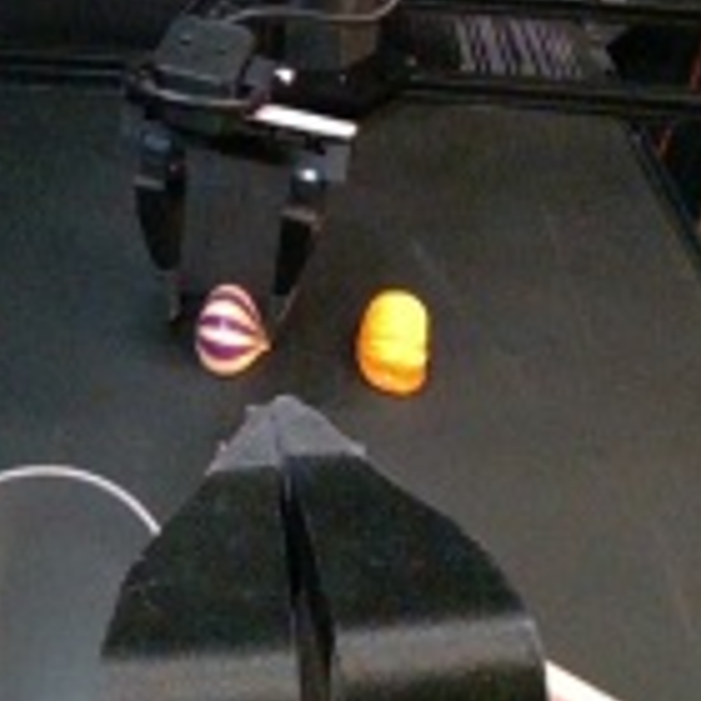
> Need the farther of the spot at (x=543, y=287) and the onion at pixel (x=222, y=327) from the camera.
It would be the spot at (x=543, y=287).
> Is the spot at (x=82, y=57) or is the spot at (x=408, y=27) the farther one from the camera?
The spot at (x=408, y=27) lies farther out.
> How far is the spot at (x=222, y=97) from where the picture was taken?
The depth is 440 mm.
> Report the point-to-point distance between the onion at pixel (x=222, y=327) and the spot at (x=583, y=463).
Somewhere around 251 mm.
